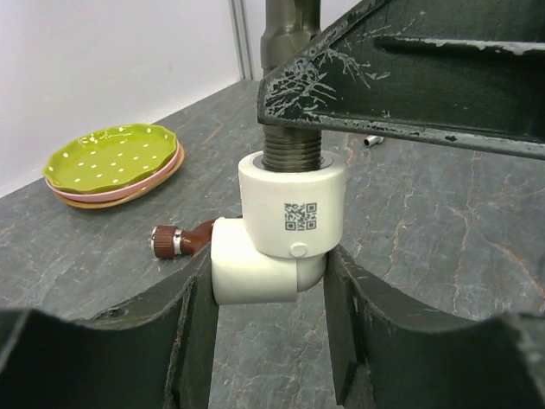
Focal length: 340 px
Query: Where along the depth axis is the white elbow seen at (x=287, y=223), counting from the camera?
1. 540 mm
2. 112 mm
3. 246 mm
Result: 2
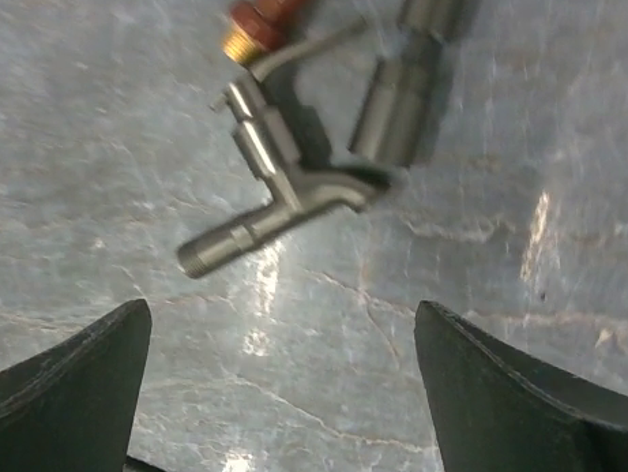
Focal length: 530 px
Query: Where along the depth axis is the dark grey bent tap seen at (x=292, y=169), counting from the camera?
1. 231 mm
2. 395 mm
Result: 1
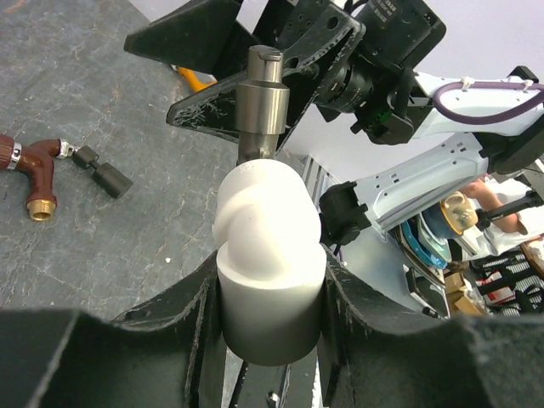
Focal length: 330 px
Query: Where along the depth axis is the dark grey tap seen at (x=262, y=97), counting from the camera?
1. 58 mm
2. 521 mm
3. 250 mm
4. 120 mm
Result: 4
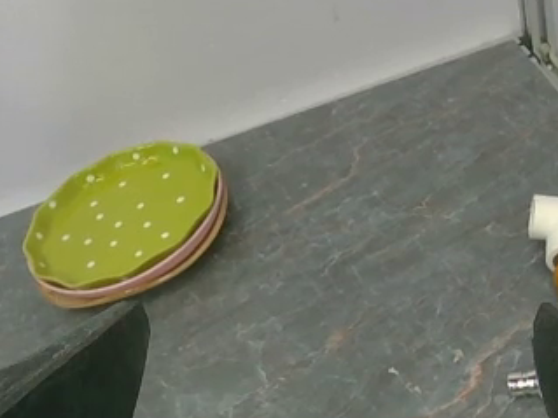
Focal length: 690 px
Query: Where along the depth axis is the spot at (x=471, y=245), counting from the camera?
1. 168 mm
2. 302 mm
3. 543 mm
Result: 3
